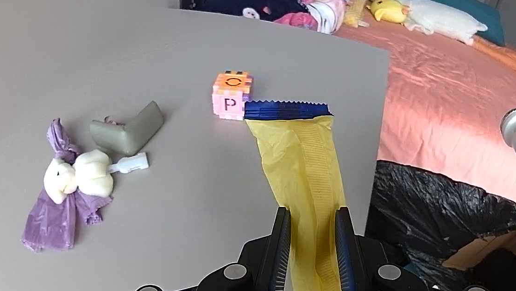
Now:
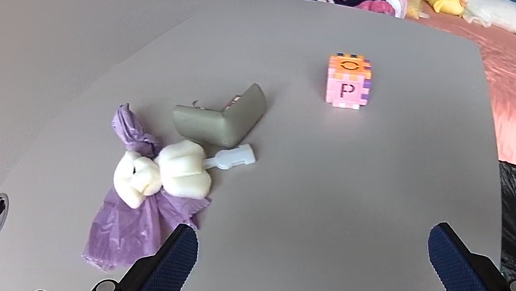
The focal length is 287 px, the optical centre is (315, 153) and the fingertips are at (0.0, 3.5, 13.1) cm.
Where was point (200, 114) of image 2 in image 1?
[108, 128]
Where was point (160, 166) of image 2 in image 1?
[76, 171]
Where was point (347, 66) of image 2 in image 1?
[230, 82]
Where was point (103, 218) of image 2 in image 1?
[36, 212]
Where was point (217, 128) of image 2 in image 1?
[120, 139]
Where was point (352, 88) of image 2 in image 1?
[234, 102]
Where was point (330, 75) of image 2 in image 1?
[214, 92]
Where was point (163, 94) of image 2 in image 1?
[91, 109]
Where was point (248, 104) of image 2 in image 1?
[145, 119]
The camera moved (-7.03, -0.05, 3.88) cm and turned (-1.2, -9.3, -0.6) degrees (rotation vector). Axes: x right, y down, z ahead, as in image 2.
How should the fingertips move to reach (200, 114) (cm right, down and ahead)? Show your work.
In image 1: (108, 128)
Lens distortion: too large to triangulate
Depth by eye ≈ 21.5 cm
Right of the camera ≈ -9.2 cm
Down from the camera ≈ -3.1 cm
From the fingertips = (right, down, depth) - fingertips = (-9.2, -3.1, 21.5) - (0.0, 3.5, 13.1) = (-9.2, -6.6, 8.4) cm
Would closing now pinch that exact spot? no
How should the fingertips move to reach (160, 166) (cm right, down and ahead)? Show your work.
In image 1: (76, 171)
Lens distortion: too large to triangulate
Depth by eye ≈ 18.1 cm
Right of the camera ≈ -10.9 cm
Down from the camera ≈ 0.9 cm
From the fingertips = (right, down, depth) - fingertips = (-10.9, 0.9, 18.1) - (0.0, 3.5, 13.1) = (-10.9, -2.6, 5.0) cm
Would closing now pinch that exact spot? no
